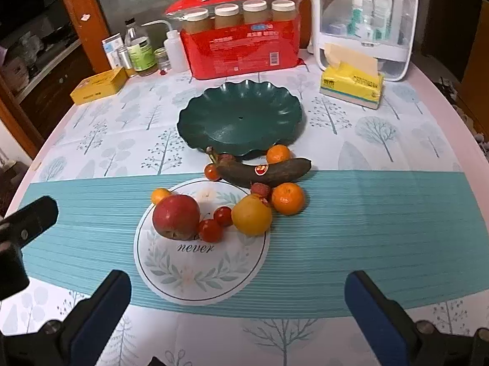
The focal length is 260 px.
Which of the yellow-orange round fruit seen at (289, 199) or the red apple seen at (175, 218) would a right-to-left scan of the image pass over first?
The yellow-orange round fruit.
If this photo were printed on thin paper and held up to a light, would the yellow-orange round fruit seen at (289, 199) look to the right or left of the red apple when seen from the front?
Right.
